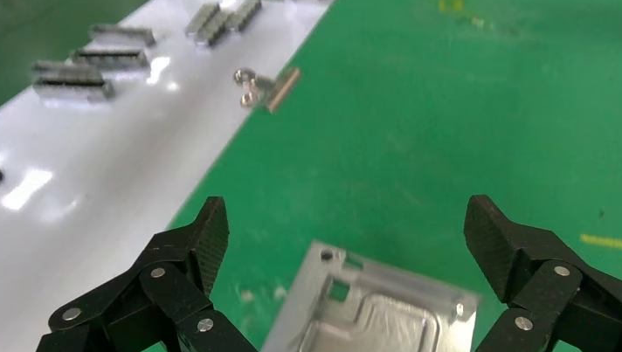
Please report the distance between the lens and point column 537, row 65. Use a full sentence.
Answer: Point column 537, row 65 sits 0.407m from the camera.
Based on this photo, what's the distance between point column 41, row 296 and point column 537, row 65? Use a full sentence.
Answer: Between point column 41, row 296 and point column 537, row 65, the distance is 0.557m.
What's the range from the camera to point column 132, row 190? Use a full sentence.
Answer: Point column 132, row 190 lies at roughly 0.441m from the camera.
